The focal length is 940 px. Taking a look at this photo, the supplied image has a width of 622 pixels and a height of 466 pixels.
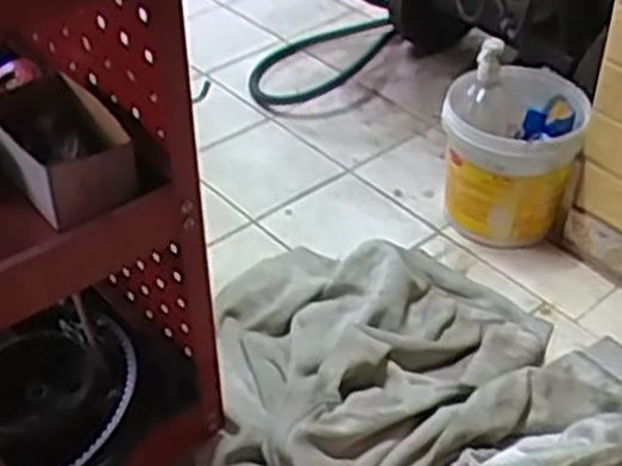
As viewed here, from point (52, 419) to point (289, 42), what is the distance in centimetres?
84.3

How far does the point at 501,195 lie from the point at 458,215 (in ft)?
0.280

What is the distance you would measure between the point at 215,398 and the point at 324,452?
0.418 ft

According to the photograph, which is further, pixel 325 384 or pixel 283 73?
pixel 283 73

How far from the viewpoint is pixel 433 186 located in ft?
4.492

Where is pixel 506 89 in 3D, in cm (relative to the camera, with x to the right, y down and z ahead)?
(25.1, -18.4, 120.5)

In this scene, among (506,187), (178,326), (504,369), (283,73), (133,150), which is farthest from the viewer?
(283,73)

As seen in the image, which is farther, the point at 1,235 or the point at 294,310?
the point at 294,310

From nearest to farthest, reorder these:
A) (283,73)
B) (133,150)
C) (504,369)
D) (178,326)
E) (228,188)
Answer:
(133,150), (178,326), (504,369), (228,188), (283,73)

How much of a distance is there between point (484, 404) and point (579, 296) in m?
0.297

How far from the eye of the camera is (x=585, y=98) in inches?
46.93

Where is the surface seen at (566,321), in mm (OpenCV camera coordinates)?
(329, 114, 1207)

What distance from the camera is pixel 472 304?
119.3 cm

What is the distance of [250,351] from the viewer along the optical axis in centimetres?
110.9

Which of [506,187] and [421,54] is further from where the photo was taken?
[421,54]

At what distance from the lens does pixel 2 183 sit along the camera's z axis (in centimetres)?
84.5

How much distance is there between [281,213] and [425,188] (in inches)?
8.61

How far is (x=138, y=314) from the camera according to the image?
1021mm

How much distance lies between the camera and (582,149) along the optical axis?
1195mm

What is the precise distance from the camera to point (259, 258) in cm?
126.2

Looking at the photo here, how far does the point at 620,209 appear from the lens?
118.9cm

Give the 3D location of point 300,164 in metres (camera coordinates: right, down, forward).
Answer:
(-0.016, -0.103, 1.406)

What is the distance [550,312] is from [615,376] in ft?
0.419
